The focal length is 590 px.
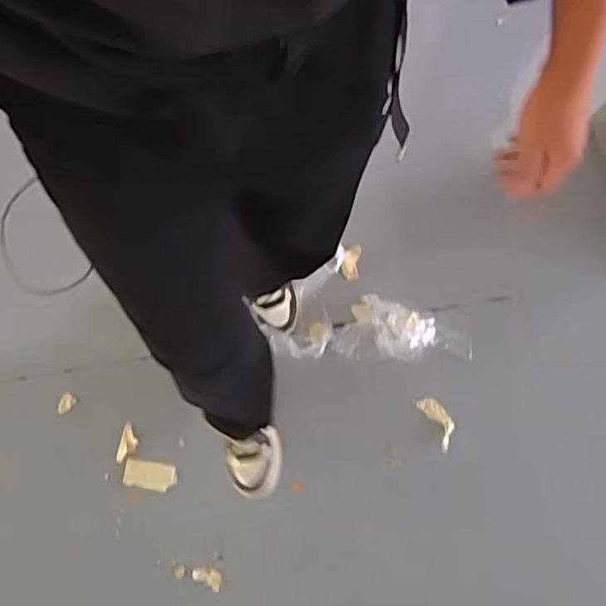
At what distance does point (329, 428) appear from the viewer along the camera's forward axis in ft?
4.592

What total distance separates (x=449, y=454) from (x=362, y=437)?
0.659ft

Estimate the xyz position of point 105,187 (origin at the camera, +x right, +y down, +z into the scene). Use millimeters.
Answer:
(-197, -115, 587)

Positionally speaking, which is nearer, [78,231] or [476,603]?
[78,231]

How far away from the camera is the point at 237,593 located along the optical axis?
1256 mm

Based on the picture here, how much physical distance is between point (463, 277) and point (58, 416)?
100.1 centimetres

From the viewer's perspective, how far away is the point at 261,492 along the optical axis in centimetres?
117.3

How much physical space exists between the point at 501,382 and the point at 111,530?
92.0 centimetres

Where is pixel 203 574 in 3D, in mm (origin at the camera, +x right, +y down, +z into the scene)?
(-211, 576, 1255)

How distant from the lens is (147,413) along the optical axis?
133.3cm

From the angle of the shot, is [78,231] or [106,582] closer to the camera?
[78,231]

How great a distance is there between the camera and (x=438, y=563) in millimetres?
1275

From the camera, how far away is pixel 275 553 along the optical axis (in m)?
1.308

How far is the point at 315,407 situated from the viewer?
141.2 centimetres

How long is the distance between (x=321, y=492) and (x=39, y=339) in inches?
28.52

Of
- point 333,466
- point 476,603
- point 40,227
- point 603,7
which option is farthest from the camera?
point 333,466

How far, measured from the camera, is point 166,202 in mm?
615

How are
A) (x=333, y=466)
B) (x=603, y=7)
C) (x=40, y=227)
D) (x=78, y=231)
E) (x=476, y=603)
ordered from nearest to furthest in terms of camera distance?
(x=603, y=7), (x=78, y=231), (x=40, y=227), (x=476, y=603), (x=333, y=466)

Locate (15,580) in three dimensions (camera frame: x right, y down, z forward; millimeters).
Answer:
(-593, 573, 1218)

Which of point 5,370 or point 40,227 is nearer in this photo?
point 40,227

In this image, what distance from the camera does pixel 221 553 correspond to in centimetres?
126.1

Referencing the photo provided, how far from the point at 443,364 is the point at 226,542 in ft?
2.078

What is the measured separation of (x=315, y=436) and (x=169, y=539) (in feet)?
1.278
